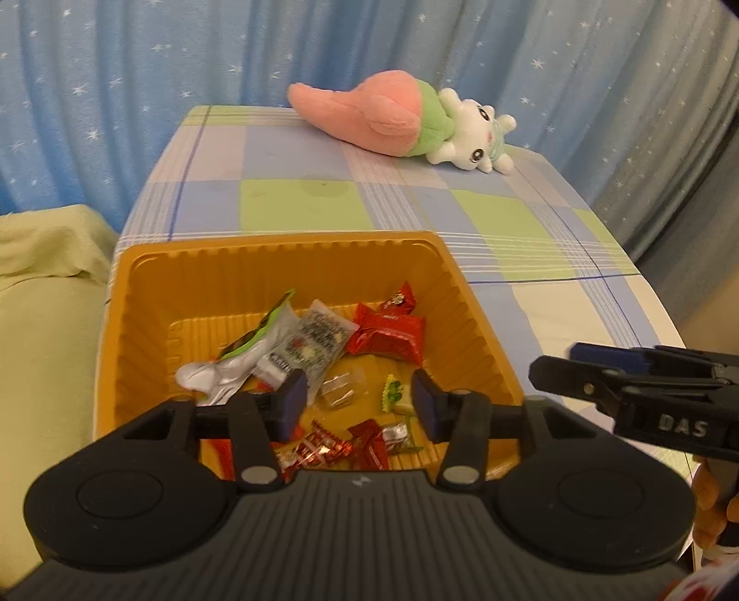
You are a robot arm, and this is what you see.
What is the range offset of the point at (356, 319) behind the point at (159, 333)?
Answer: Close to 5.1 centimetres.
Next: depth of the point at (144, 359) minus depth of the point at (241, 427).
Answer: It's 12.8 centimetres deeper.
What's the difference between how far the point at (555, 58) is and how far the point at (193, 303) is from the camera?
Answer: The point at (555, 58) is 30.7 centimetres farther back.
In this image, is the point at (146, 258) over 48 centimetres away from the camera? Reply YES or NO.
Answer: NO.
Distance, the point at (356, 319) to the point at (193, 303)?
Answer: 13.8 centimetres or so.
